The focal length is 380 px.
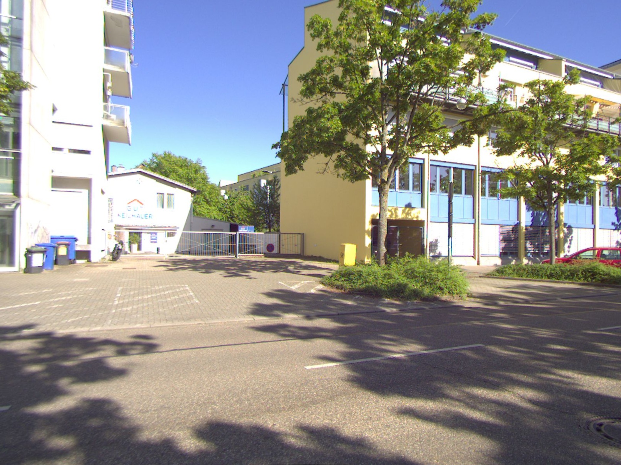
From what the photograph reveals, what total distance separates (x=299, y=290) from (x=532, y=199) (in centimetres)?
1188

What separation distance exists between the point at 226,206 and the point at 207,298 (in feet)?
153

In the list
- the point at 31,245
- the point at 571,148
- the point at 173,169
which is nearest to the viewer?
the point at 31,245

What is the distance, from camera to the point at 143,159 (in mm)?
50195

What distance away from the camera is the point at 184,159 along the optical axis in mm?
49366

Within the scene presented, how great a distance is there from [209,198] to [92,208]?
102 ft

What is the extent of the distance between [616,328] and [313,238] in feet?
66.5

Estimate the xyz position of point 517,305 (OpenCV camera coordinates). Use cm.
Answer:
(540, 183, 993)

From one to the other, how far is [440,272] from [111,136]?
21159 millimetres

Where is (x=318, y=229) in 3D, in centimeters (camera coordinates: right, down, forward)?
(53, -16, 2572)

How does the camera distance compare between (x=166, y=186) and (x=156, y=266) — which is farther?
(x=166, y=186)

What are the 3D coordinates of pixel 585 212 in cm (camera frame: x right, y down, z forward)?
(2064, -148, 2862)

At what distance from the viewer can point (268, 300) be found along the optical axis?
978cm

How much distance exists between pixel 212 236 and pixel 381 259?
3074 centimetres

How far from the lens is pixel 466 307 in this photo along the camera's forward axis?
31.7 feet

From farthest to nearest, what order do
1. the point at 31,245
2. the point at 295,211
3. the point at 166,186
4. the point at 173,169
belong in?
1. the point at 173,169
2. the point at 166,186
3. the point at 295,211
4. the point at 31,245

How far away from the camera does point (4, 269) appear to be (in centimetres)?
1411

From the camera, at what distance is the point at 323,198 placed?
82.0 feet

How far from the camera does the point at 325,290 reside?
11540 mm

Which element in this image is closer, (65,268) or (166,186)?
(65,268)

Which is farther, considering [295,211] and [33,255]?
[295,211]

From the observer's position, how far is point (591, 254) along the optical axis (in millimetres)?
16954

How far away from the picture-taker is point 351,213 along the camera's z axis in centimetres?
2161
